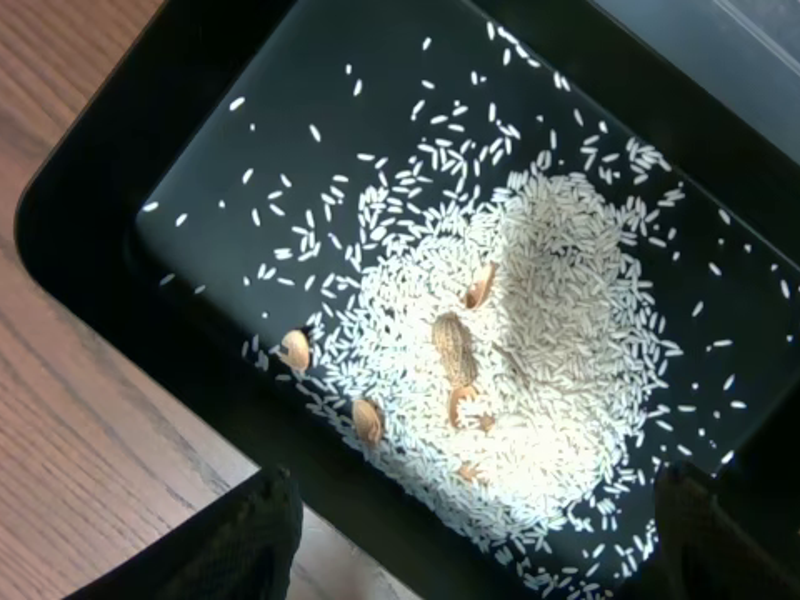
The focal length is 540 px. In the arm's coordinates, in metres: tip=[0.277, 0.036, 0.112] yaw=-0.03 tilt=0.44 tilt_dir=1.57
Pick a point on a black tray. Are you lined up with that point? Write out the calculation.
Black tray: at (114, 157)
Going straight down, the gripper lands at: (473, 382)
Error right in the picture ≈ -0.132 m
Error up in the picture ≈ 0.082 m
Picture right, in the arm's axes = (cos(yaw), sin(yaw)) = (cos(-0.03), sin(-0.03)) = (1.000, -0.030)
Picture up, in the arm's axes = (-sin(yaw), cos(yaw)) = (0.030, 1.000)
Move = error right · picture right + error up · picture up = -0.132 · (1.000, -0.030) + 0.082 · (0.030, 1.000) = (-0.130, 0.086) m
New position = tip + move = (0.277, 0.036) + (-0.130, 0.086) = (0.147, 0.122) m
Length of the move = √((-0.130)² + 0.086²) = 0.156 m
Lined up (within 0.02 m)? 0.156 ≥ 0.02, so no
